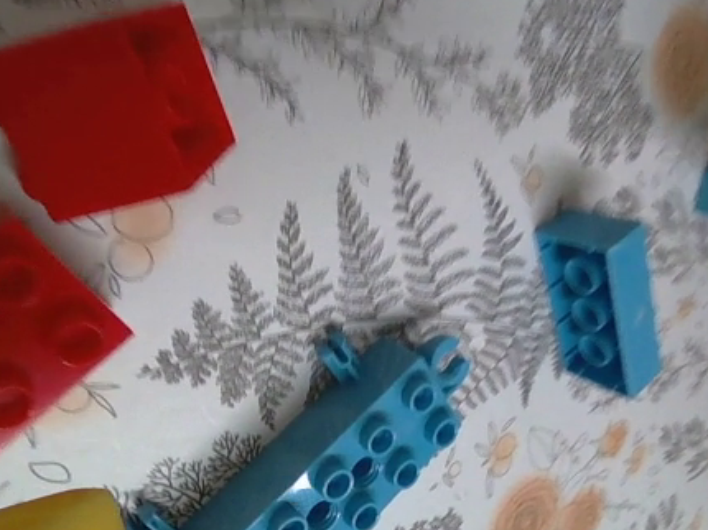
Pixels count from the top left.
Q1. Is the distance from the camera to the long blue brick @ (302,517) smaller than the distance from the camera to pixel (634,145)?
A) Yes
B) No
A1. A

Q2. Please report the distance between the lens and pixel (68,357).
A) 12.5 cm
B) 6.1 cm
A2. A

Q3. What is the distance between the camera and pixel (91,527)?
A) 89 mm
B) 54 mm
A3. A

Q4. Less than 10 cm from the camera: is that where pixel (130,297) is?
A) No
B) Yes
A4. A

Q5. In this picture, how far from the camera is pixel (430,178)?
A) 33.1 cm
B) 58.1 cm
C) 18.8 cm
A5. C

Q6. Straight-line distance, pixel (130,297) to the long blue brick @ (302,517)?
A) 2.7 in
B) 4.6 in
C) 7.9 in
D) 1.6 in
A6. A

